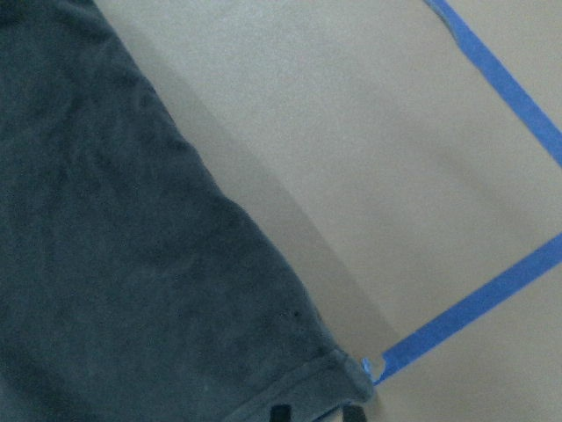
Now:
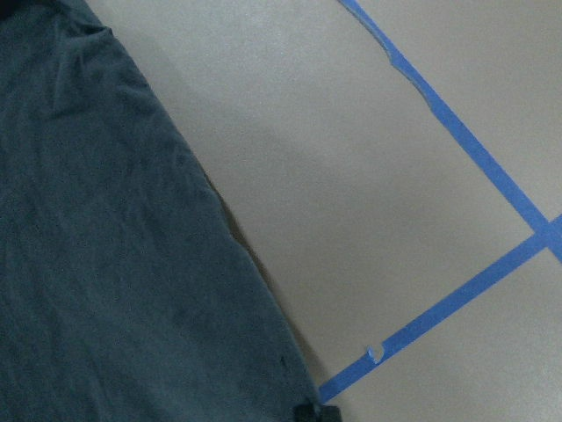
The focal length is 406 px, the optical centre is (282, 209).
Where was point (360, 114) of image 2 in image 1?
[367, 50]
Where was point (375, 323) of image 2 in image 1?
[375, 324]
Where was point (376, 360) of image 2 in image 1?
[374, 378]
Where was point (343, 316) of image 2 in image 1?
[332, 314]
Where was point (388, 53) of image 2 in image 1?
out of view
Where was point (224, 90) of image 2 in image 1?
[194, 16]
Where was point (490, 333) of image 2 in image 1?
[532, 345]
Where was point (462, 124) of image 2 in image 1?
[500, 66]
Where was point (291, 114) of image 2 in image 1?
[278, 48]
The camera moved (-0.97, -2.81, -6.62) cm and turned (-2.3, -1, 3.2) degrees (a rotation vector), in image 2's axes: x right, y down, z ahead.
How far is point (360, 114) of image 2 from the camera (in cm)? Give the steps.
Same point in image 1: (367, 50)
Lens distortion: small
Without the rotation = (367, 50) rotated by (2.3, 1, -3.2) degrees = (366, 25)
Parallax in y = 25 − 114 = -89 px
Pixels from centre = 25 − 209 = -184 px
Depth = (focal length × move down − pixels from centre × move ahead) / parallax = (406 × (-2.81) − (-184) × (-6.62)) / (-89) = (-1140.86 − 1218.08) / (-89) = -2358.94 / (-89) = 26.5 cm
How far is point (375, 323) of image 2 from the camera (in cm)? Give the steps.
Same point in image 1: (375, 324)
Lens distortion: small
Without the rotation = (375, 324) rotated by (2.3, 1, -3.2) degrees = (387, 302)
Parallax in y = 302 − 323 = -21 px
Pixels from centre = 302 − 209 = 93 px
Depth = (focal length × move down − pixels from centre × move ahead) / parallax = (406 × (-2.81) − 93 × (-6.62)) / (-21) = (-1140.86 − (-615.66)) / (-21) = -525.2 / (-21) = 25.0 cm
